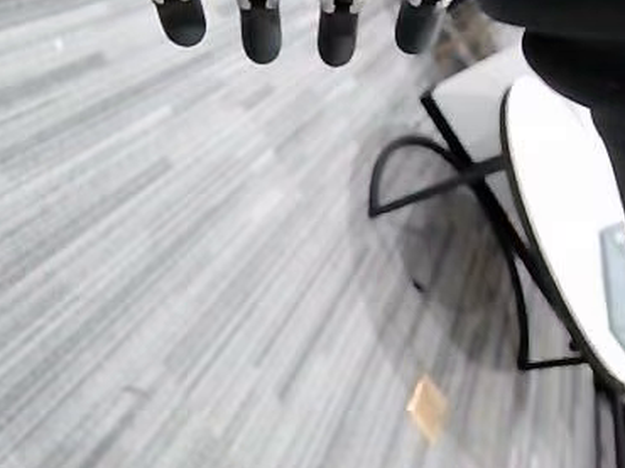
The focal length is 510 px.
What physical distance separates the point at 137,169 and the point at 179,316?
0.711 ft

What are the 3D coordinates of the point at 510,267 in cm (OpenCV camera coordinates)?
(54.6, 8.9, 142.6)

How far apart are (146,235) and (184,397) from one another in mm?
216

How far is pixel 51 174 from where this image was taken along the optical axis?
0.640m

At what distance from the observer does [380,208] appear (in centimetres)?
105.1

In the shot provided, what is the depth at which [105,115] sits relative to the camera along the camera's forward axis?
2.360ft

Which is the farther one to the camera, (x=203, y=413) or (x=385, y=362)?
(x=385, y=362)

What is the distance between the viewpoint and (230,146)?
0.868 m

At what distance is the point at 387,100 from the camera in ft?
4.321

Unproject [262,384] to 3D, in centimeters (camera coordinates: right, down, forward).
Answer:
(-7.1, 21.1, 75.1)

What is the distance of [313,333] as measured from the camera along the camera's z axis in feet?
2.788

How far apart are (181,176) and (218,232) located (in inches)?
4.04

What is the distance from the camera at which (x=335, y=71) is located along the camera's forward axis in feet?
3.887

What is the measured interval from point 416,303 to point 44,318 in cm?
71.0

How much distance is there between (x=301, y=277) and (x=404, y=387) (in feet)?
0.940

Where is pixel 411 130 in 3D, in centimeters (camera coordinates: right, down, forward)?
(26.3, -27.6, 133.9)

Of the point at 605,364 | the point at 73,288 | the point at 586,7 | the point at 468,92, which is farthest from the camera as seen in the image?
the point at 468,92

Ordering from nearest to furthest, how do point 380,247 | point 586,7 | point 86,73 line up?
point 586,7 < point 86,73 < point 380,247

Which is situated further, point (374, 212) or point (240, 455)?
point (374, 212)

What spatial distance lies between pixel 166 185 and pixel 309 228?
286 mm

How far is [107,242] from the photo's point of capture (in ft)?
2.166

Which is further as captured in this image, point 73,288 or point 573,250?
point 573,250

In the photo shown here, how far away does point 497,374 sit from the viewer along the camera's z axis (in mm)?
1184
